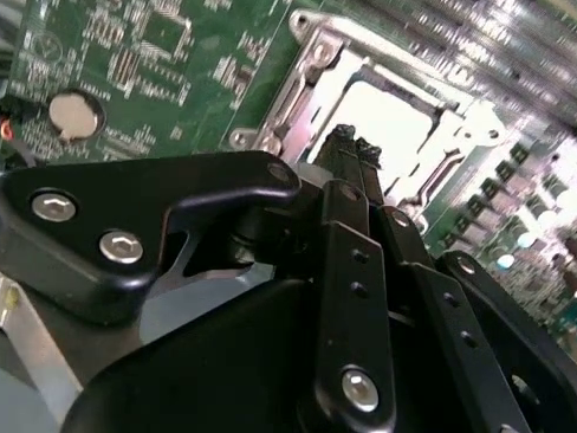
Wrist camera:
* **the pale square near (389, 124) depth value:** 18.9 cm.
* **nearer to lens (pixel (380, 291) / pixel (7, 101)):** Pixel (380, 291).
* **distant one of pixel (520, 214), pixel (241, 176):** Pixel (520, 214).
